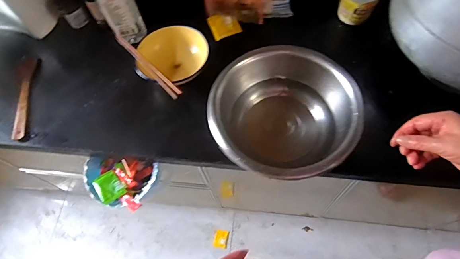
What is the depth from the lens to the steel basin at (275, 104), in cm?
65.6
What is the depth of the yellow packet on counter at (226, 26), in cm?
85.0
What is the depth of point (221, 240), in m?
1.34
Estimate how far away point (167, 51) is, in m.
0.74
